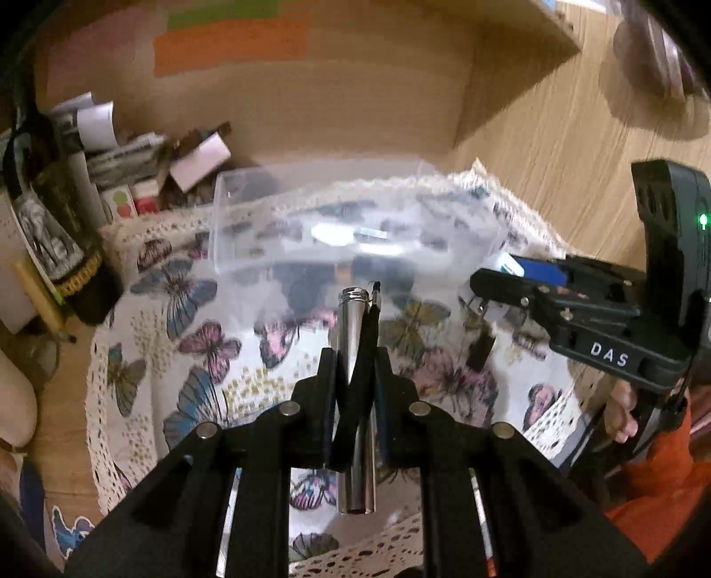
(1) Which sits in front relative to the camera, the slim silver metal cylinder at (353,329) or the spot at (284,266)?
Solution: slim silver metal cylinder at (353,329)
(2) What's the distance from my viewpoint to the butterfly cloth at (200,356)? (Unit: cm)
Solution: 18.0
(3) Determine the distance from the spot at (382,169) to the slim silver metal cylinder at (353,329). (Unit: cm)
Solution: 27.0
